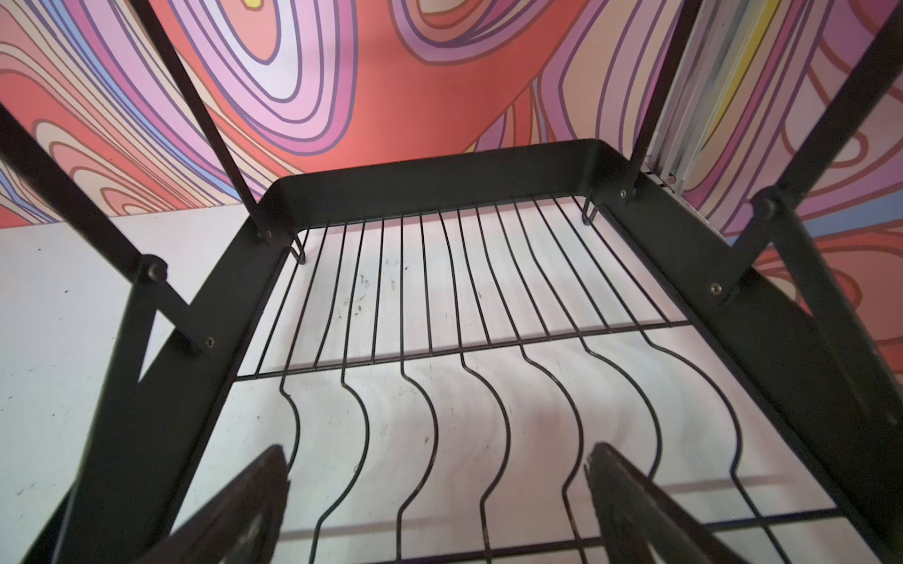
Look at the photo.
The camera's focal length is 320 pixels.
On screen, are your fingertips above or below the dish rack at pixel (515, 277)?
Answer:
below
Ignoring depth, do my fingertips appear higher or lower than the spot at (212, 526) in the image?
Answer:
higher
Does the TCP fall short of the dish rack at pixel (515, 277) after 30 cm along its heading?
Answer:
nope
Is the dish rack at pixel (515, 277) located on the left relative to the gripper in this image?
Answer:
nope
